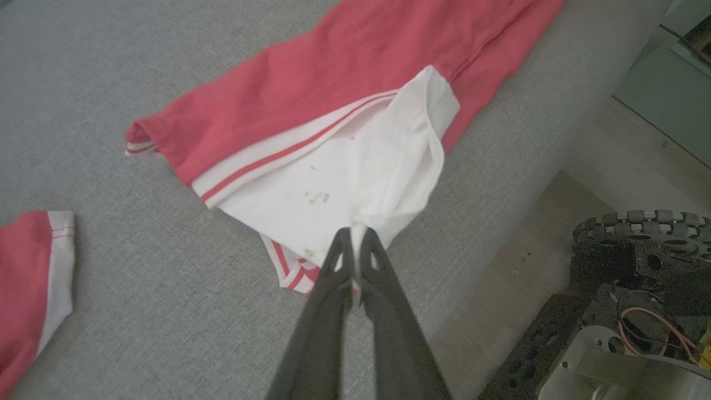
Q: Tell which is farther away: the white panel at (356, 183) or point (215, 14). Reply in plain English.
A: Point (215, 14) sits farther back.
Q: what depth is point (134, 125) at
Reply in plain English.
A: Roughly 14.1 centimetres from the viewpoint.
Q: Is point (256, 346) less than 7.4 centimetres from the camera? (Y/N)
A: N
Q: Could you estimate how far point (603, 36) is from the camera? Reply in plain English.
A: Roughly 26.6 centimetres.
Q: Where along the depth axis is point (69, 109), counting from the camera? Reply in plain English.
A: It's about 18.6 centimetres away.
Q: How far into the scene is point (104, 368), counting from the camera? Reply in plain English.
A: Roughly 14.7 centimetres from the viewpoint.
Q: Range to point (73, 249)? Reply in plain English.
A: Roughly 15.4 centimetres from the viewpoint.
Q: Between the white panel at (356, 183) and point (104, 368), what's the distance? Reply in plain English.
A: My estimate is 17.8 centimetres.
